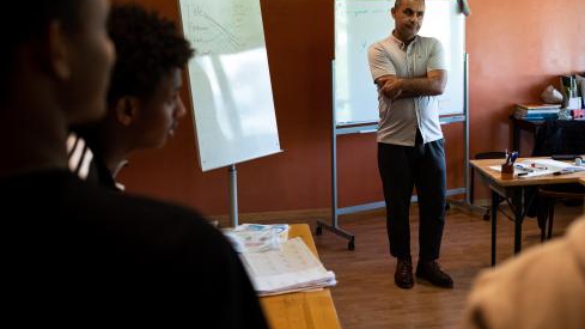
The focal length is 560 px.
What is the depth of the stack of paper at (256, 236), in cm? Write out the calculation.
Edges: (224, 234), (289, 227)
Physical size ~ 21.9 cm
Size in the image = sqrt((289 - 224)**2 + (234 - 227)**2) = 65 px
Distance from the camera = focal length * physical size / size in the image = 560 * 21.9 / 65 = 188.7 cm
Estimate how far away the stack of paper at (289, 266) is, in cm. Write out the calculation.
Edges: (253, 284), (334, 274)
Physical size ~ 24.0 cm
Size in the image = sqrt((334 - 253)**2 + (284 - 274)**2) = 82 px
Distance from the camera = focal length * physical size / size in the image = 560 * 24.0 / 82 = 163.9 cm
